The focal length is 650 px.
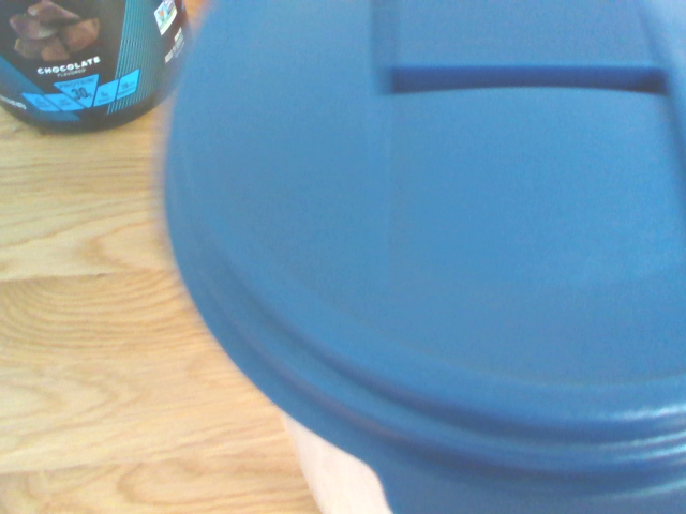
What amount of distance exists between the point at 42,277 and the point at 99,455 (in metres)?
0.101

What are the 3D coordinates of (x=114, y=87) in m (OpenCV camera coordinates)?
(-0.127, -0.090, 0.361)

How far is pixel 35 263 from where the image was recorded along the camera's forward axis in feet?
1.109

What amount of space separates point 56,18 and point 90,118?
68mm

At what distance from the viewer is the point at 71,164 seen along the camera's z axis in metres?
0.373

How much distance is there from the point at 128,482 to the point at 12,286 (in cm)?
12.3

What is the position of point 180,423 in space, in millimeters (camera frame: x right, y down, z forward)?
(-73, 77, 291)

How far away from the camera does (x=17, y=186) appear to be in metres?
0.366

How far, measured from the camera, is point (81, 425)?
0.959 ft

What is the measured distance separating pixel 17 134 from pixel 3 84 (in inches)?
1.74

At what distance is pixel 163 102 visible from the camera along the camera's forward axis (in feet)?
1.295

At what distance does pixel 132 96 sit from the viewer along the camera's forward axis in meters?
0.373

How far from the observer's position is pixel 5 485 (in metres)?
0.279

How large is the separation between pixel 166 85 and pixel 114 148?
49 mm

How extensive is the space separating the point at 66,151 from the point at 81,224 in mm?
55

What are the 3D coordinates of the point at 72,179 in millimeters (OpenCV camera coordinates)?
(-153, -40, 368)

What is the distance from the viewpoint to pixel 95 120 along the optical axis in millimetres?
375

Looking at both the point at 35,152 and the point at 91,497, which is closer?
the point at 91,497

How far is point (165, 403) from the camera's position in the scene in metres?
0.297
